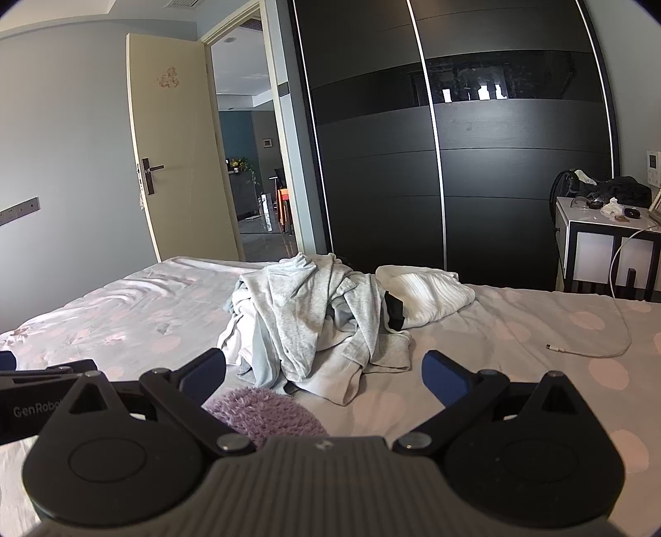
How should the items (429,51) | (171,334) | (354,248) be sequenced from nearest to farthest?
(171,334) → (429,51) → (354,248)

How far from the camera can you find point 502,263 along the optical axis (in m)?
1.38

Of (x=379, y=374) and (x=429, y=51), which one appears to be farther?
(x=429, y=51)

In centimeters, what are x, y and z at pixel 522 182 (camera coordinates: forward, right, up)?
(117.3, 91.5, 44.2)

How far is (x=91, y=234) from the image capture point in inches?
63.15

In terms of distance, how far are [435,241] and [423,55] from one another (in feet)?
3.30

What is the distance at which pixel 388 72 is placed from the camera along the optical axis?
135.4 cm

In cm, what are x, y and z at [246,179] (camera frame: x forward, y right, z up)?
(497.9, -133.9, 167.1)

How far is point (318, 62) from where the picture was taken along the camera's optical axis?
1.57 metres

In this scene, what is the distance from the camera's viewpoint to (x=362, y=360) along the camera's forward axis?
1.430 feet

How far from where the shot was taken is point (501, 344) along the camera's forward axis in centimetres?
42.5

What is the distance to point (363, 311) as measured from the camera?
488 millimetres

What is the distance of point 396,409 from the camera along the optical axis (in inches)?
14.18

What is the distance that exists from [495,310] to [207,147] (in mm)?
2349

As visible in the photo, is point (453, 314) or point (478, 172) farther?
point (478, 172)

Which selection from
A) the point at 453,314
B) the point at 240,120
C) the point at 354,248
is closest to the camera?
the point at 453,314

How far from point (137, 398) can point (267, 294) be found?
0.43 meters

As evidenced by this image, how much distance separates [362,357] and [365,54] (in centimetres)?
165.9

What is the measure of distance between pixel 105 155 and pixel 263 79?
346.3 cm

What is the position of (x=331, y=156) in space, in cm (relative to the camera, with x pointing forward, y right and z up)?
(178.6, 4.1, 73.8)

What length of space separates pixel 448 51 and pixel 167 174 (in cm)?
192.3

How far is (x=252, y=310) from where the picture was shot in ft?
1.68

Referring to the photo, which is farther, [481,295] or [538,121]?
[538,121]
